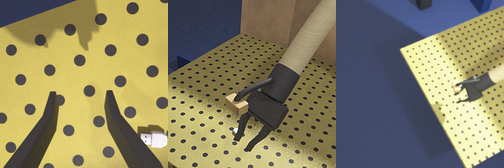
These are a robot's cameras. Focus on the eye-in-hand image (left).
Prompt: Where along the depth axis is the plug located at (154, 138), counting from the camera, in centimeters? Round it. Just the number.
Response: 16

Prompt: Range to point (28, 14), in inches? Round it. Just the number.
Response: 42

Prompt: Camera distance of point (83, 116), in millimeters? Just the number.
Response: 172

